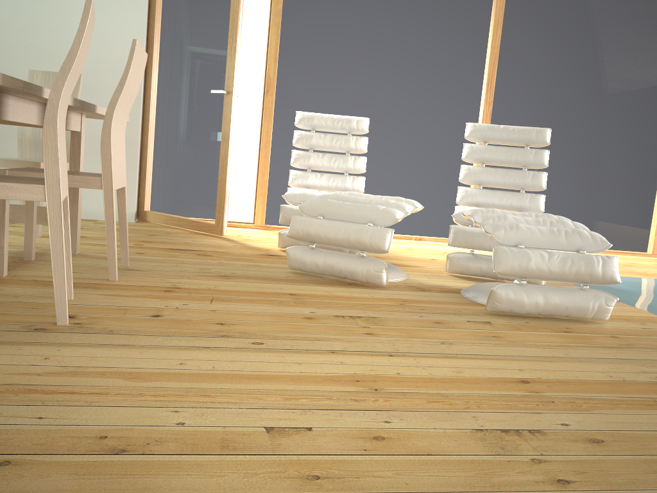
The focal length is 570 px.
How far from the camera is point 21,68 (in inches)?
162

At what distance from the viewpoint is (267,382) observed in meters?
1.49

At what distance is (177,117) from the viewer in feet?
13.9

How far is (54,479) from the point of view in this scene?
976 mm

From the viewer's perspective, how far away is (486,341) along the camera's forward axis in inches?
81.1

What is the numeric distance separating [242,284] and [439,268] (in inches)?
57.5

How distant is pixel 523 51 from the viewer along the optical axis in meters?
4.95

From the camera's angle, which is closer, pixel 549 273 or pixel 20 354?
pixel 20 354

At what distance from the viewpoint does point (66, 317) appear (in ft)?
5.89

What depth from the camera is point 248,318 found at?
2.06 meters

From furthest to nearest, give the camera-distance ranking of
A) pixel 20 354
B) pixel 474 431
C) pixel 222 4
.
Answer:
1. pixel 222 4
2. pixel 20 354
3. pixel 474 431

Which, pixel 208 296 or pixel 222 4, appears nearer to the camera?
pixel 208 296

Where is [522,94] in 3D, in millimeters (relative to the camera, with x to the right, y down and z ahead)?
(1705, -1183, 4996)

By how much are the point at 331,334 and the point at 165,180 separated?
9.10 feet

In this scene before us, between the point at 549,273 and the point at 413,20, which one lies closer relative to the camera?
the point at 549,273

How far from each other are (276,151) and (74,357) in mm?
3299

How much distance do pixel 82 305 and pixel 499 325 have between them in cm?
160

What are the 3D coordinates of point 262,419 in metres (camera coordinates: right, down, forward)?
(-0.15, 0.43, 1.27)

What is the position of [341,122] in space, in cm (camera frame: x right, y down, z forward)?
(10, -81, 432)

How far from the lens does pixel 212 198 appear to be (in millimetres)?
4058

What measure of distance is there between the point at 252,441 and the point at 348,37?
4.04 m

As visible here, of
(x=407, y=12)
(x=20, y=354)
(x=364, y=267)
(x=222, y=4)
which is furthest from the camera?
(x=407, y=12)

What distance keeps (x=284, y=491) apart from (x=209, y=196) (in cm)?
324
